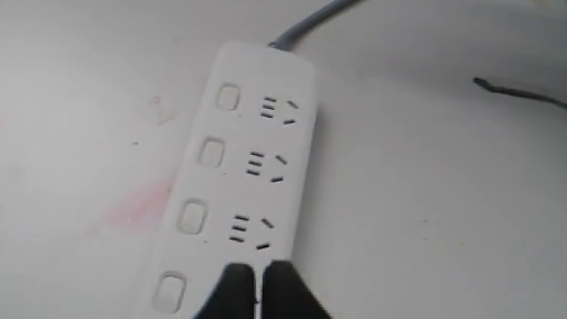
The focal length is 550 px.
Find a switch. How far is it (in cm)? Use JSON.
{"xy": [168, 297], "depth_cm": 25.6}
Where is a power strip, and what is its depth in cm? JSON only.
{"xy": [232, 204], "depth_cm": 28.8}
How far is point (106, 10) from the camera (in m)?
0.389
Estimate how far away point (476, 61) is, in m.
0.425
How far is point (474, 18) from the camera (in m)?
0.450
